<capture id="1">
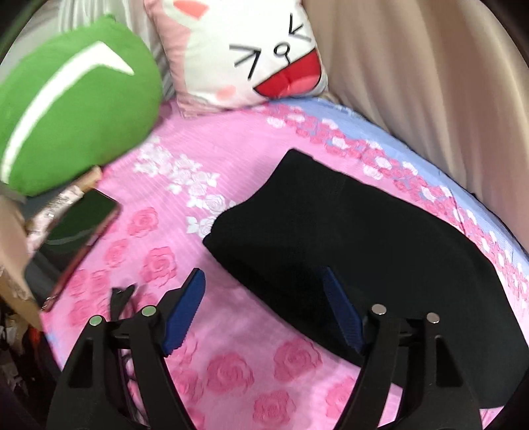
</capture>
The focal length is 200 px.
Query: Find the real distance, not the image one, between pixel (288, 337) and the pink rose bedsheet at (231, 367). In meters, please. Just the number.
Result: 0.051
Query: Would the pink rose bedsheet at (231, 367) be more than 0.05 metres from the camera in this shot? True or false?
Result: True
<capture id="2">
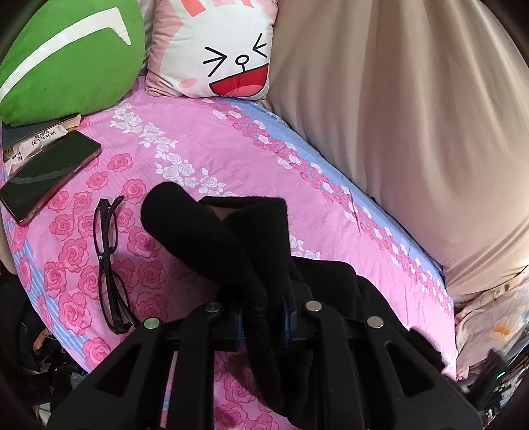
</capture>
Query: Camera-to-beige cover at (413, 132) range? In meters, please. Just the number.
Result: 0.367
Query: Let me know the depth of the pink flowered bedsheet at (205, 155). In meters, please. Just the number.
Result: 0.317
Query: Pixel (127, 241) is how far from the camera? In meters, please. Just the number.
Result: 0.163
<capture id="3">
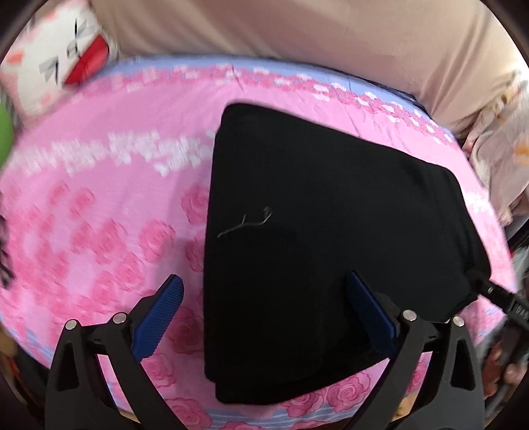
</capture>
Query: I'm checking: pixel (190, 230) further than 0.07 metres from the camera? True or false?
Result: True
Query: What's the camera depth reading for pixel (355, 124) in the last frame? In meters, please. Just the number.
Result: 0.300
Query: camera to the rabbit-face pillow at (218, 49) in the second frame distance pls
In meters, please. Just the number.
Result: 0.354
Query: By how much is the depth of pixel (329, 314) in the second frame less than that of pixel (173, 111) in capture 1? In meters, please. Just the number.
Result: 0.314
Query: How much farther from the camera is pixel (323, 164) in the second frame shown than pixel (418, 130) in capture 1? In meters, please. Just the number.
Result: 0.206
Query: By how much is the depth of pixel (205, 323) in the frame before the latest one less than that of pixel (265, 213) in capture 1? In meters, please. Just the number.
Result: 0.133
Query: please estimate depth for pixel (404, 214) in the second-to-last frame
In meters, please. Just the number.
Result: 0.527
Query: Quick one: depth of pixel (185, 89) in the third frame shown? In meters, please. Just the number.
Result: 0.298
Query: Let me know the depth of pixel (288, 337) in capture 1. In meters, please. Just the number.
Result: 0.139
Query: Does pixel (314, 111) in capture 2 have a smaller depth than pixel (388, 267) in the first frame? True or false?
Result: False
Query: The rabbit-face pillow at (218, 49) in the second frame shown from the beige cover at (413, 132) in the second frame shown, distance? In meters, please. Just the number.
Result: 0.511
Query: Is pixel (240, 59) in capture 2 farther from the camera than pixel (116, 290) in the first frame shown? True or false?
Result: True
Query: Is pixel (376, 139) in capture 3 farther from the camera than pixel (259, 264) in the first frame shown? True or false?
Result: True
